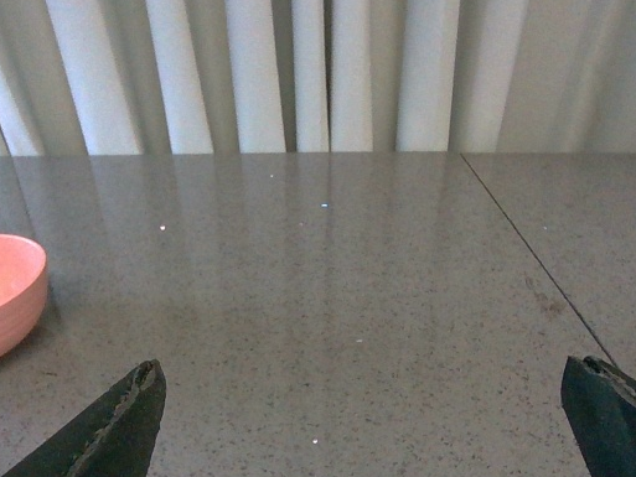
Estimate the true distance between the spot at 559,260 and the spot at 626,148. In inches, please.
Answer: 16.3in
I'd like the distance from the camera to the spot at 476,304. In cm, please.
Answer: 38.0cm
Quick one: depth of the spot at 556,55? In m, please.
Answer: 0.681m
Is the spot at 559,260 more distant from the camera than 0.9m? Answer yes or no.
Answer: No
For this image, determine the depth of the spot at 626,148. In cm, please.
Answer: 73.9cm
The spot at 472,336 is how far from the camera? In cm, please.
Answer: 34.4cm
